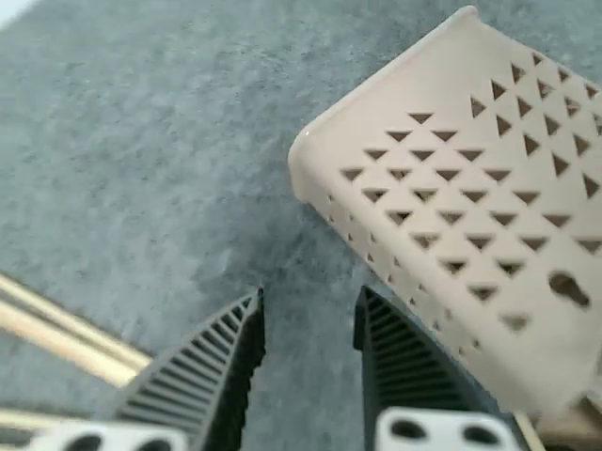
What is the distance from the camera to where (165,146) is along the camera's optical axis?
0.988 feet

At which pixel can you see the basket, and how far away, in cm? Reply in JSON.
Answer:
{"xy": [470, 179], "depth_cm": 19.6}

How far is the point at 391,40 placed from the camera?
0.32 meters

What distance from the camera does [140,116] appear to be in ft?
1.03

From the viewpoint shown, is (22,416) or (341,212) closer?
(341,212)

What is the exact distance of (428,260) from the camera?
0.596 ft

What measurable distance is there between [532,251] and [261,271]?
5.73 inches

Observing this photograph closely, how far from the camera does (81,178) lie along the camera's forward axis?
297 mm

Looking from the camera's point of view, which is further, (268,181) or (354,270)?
(268,181)

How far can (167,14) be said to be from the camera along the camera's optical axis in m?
0.35

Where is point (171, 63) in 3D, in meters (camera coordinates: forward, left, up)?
(0.331, 0.099, 0.128)

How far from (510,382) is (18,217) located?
1.013 feet

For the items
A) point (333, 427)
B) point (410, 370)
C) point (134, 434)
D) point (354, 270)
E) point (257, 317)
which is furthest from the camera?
point (354, 270)

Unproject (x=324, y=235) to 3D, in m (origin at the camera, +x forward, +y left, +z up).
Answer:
(0.264, -0.015, -0.005)

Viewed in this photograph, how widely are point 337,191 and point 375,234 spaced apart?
0.03m

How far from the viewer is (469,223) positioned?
187mm

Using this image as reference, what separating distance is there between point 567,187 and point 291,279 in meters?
0.15

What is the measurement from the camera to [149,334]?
9.87 inches
